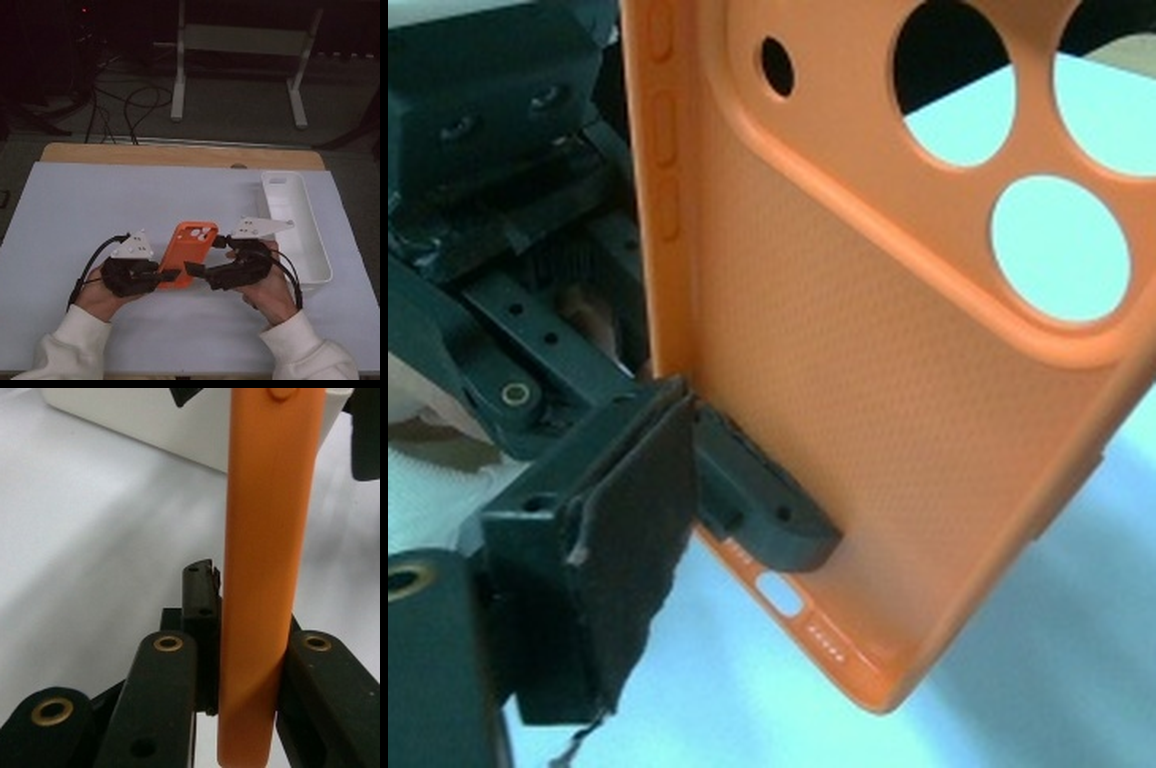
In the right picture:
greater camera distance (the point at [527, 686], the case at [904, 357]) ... The case at [904, 357].
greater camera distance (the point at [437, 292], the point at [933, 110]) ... The point at [933, 110].
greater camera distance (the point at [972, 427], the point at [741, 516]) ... The point at [741, 516].
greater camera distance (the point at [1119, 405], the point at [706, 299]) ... The point at [706, 299].
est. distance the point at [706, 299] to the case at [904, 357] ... 45mm.
